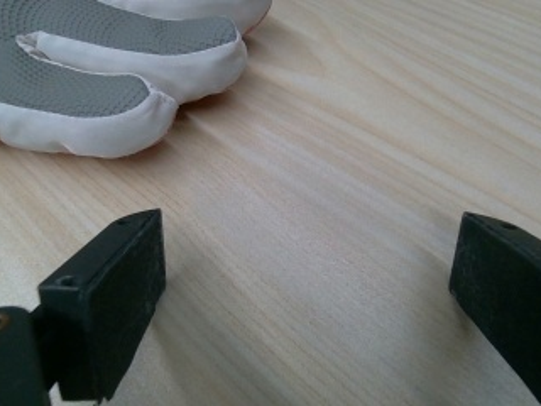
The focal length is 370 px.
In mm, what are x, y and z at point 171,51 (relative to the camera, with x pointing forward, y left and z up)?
(111, 30, 46)

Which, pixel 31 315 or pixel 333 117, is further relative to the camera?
pixel 333 117

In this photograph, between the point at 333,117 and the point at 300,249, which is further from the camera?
the point at 333,117

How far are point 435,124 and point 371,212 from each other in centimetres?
4.4

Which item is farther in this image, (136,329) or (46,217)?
(46,217)

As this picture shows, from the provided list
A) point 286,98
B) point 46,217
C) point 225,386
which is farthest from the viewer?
point 286,98

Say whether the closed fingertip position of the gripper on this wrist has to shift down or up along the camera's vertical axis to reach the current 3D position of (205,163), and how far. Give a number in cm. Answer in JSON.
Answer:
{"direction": "up", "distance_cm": 2.2}

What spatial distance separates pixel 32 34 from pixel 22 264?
69 mm

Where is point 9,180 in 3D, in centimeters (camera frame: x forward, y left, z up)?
(11.9, 8.5, 0.7)

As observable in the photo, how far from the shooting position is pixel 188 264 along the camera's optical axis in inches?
4.13

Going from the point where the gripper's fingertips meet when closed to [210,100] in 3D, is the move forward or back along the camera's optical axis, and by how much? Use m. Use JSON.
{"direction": "forward", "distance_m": 0.023}

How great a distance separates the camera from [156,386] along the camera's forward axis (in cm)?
9.0

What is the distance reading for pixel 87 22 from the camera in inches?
4.48

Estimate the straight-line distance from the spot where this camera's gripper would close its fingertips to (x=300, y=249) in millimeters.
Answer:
7

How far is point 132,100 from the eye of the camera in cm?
10.2

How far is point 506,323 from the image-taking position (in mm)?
69

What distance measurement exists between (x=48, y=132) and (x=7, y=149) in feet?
0.11

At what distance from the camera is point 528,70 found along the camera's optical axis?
5.58 inches

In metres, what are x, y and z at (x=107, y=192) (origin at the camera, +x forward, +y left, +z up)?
(0.117, 0.052, 0.003)

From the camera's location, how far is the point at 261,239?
0.356 feet

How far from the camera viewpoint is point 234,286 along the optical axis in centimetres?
10.2

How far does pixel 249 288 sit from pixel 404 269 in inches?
1.74

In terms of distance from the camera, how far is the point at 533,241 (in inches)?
2.78

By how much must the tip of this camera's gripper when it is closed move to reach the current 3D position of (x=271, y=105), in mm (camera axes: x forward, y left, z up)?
(22, 9, 44)

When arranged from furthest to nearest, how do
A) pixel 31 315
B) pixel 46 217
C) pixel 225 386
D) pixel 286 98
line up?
pixel 286 98 → pixel 46 217 → pixel 225 386 → pixel 31 315

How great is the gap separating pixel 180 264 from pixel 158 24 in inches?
2.98

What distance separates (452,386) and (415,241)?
3.9cm
